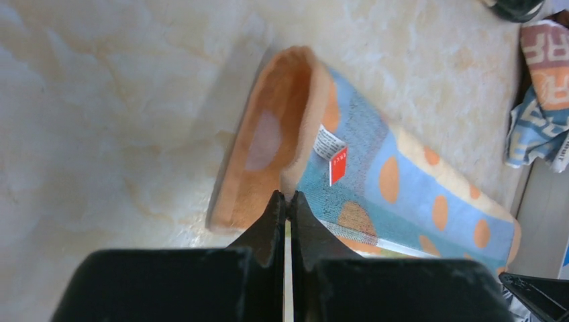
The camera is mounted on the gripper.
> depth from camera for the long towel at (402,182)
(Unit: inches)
The depth is 11.1 inches.
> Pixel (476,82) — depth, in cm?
That's 37.7 centimeters.
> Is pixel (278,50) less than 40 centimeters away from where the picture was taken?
yes
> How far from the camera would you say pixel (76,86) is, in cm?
It's about 13.4 centimeters away.
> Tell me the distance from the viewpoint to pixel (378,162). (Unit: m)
Roughly 0.254 meters.
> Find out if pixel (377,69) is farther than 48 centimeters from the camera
no
